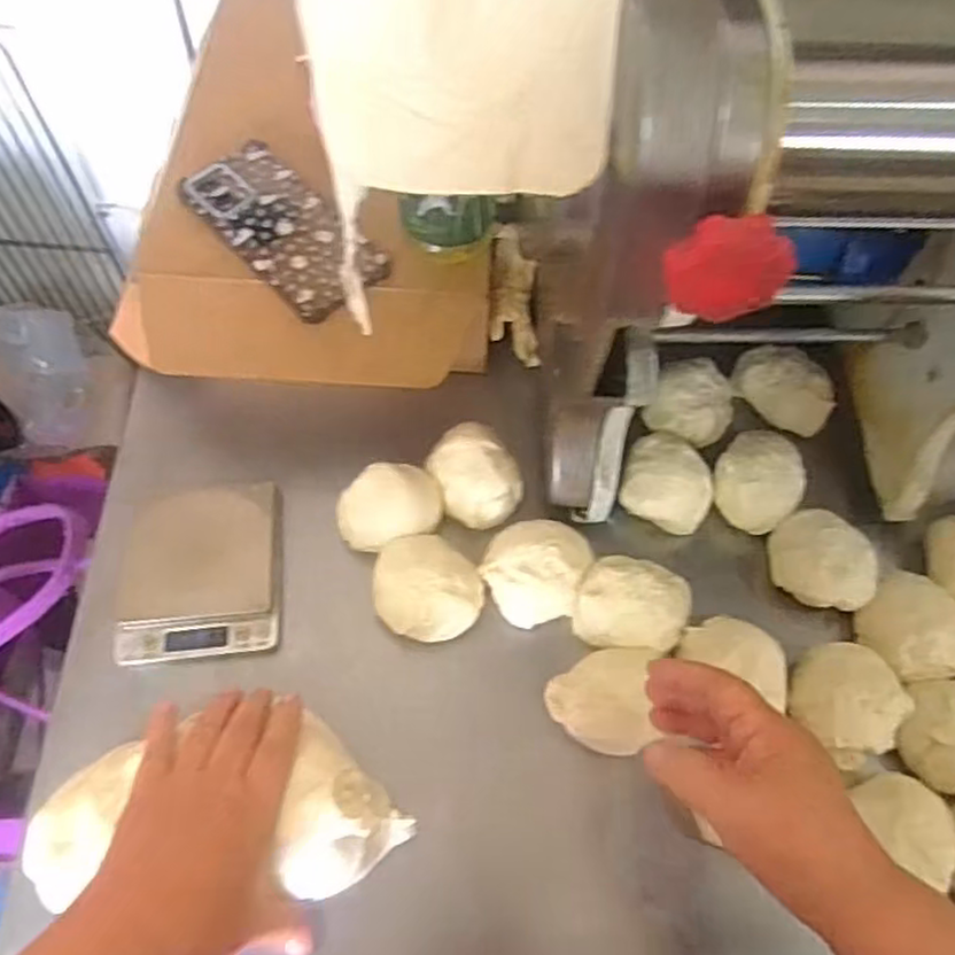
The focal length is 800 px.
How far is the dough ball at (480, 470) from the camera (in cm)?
57.6
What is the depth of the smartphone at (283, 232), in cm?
58.6
